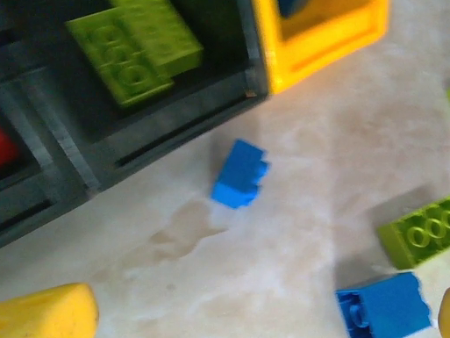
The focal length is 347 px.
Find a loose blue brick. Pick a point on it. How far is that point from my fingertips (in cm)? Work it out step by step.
Where the fingertips would meet: pixel (267, 303), depth ≈ 9.4 cm
Loose blue brick: pixel (383, 308), depth ≈ 19.2 cm
Ahead = object depth - fingertip depth = 19.2 - 9.4 = 9.8 cm
Right of the fingertips ≈ 6.5 cm
Down from the fingertips ≈ 3.9 cm
Total distance = √(ahead² + right² + down²) = √(9.8² + 6.5² + 3.9²) = 12.4 cm
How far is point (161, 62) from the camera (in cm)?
21.6
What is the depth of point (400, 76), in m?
0.301
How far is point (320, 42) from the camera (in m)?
0.236
